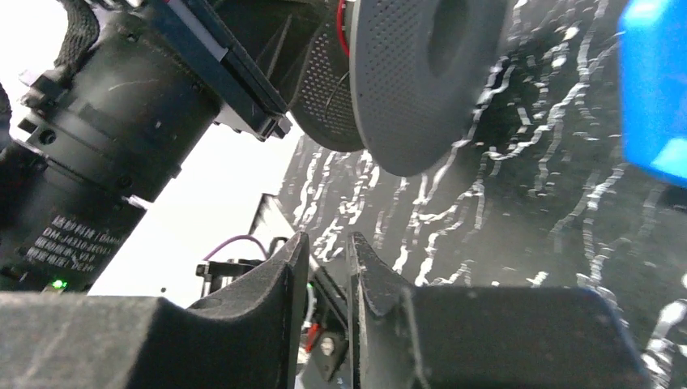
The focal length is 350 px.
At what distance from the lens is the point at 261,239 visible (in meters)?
0.692

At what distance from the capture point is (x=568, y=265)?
22.1cm

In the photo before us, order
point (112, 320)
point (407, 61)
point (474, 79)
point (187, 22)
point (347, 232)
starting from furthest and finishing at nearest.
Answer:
point (347, 232) > point (474, 79) > point (407, 61) > point (187, 22) > point (112, 320)

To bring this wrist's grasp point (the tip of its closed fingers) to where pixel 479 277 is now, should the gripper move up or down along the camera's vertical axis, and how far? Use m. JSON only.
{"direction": "down", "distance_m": 0.044}

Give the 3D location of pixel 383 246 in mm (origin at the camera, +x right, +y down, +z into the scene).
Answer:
(42, 52, 377)

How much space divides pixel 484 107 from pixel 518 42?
5.9cm

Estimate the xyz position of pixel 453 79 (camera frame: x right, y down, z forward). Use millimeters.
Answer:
(79, -87, 254)

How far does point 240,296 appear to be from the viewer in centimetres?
7.8

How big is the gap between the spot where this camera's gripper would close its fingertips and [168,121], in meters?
0.082

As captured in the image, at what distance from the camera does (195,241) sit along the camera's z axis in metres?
0.697

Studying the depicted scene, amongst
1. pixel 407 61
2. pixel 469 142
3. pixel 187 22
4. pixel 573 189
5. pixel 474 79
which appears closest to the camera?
pixel 187 22

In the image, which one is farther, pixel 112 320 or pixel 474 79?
pixel 474 79

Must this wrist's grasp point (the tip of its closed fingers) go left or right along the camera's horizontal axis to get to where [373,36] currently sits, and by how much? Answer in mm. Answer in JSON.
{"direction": "right", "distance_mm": 23}

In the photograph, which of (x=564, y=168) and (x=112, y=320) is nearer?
(x=112, y=320)

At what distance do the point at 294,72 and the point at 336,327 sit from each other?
11.96 inches

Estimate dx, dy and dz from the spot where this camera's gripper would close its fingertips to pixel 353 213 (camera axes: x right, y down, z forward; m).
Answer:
(0.020, 0.002, 0.292)

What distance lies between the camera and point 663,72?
12.3cm

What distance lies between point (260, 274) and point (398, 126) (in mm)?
156

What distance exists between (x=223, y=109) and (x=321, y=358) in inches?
13.53

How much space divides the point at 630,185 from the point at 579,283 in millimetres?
65

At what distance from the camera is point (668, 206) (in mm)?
187

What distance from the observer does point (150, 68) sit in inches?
5.39

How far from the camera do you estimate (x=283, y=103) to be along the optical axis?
18.1 centimetres

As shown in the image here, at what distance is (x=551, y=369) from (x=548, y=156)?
259 millimetres

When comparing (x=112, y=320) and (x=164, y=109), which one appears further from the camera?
(x=164, y=109)

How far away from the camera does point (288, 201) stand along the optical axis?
0.630m

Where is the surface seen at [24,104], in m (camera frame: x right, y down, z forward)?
(-0.120, -0.035, 0.130)
